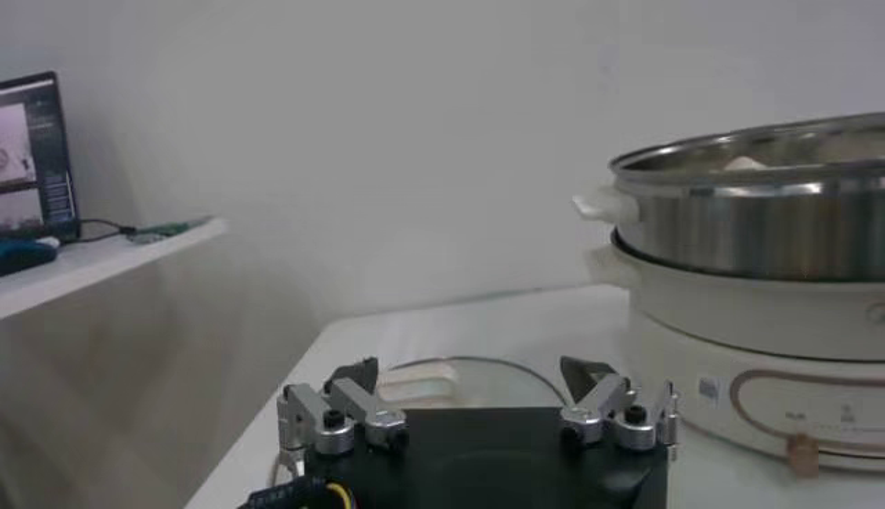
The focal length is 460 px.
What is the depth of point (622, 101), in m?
0.660
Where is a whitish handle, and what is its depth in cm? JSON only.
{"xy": [606, 205], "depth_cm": 38.3}
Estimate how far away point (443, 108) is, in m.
0.683
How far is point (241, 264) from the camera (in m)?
0.780
